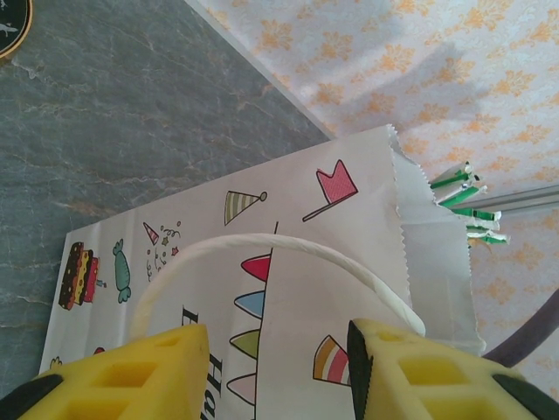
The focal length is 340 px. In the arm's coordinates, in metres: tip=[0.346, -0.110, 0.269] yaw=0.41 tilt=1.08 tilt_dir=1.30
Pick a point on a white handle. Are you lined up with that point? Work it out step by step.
White handle: at (262, 241)
Going straight down, the gripper lands at: (22, 327)
Offset right in the image ≈ 0.010 m
Offset up in the image ≈ 0.031 m
Image right, in the arm's axes = (cos(yaw), sin(yaw)) = (cos(0.41), sin(0.41)) = (0.917, 0.399)
Image up, in the arm's axes = (-sin(yaw), cos(yaw)) = (-0.399, 0.917)
Move = offset right × image right + offset up × image up = 0.010 × (0.917, 0.399) + 0.031 × (-0.399, 0.917) = (-0.003, 0.032) m
Goal = tip + move = (0.346, -0.110) + (-0.003, 0.032) = (0.343, -0.078) m
Length of the move = √((-0.003)² + 0.032²) = 0.032 m
Lined up (within 0.02 m)? 0.032 ≥ 0.02, so no
